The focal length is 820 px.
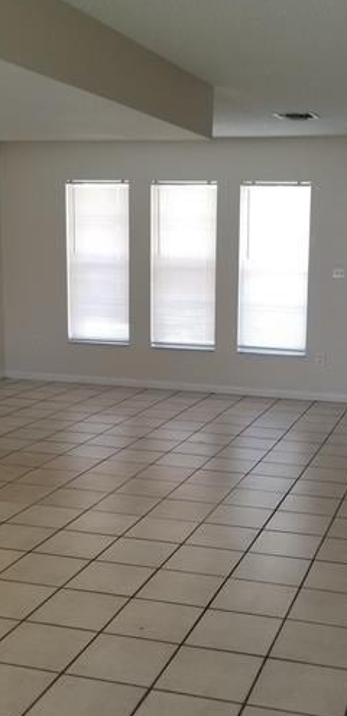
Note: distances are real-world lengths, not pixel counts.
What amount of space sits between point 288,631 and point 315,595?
329 millimetres

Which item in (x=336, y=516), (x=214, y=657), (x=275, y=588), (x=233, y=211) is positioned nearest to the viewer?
(x=214, y=657)

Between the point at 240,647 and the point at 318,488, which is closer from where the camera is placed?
the point at 240,647

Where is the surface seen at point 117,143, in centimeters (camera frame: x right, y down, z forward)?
(-50, -193, 739)

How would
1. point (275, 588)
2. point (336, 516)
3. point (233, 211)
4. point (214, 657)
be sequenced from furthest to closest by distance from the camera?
point (233, 211)
point (336, 516)
point (275, 588)
point (214, 657)

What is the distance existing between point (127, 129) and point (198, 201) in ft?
8.39

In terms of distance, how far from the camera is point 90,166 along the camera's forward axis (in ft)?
24.6

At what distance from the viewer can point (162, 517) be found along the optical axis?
417 centimetres

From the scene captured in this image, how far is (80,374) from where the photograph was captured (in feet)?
25.8

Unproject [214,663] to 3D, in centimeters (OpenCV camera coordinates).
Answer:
(14, 103, 277)

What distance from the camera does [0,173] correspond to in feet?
25.4

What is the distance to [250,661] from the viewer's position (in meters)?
2.78

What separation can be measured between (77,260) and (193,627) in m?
5.16

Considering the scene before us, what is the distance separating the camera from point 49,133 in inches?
210

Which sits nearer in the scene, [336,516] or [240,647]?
[240,647]

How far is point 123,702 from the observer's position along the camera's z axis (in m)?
2.56

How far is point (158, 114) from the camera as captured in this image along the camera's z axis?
4.20 meters

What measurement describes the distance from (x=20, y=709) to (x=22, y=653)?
334mm

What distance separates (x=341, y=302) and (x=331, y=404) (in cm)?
89

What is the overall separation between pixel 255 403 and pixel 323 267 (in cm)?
131

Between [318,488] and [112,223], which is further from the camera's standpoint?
[112,223]

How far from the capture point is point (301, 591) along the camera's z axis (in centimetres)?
331

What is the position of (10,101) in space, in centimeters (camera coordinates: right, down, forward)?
(-75, -118, 381)
